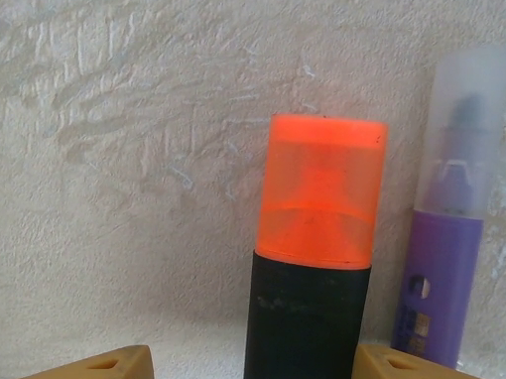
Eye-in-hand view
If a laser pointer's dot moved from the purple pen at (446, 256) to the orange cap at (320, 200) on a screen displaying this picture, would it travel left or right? Left.
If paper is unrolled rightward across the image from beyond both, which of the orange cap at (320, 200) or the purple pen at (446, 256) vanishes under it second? The purple pen.
